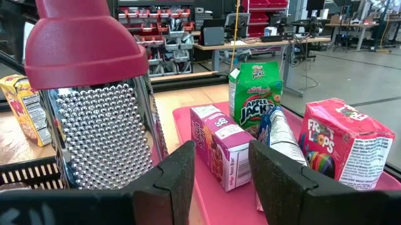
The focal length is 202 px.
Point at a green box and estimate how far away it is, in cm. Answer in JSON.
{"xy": [256, 91], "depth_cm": 31.7}
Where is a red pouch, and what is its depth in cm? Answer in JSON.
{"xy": [349, 143], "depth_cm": 17.1}
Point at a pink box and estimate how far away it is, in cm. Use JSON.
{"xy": [220, 145], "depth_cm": 24.6}
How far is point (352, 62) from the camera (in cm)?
443.4
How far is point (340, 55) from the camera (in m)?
5.033
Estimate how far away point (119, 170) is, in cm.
16.3
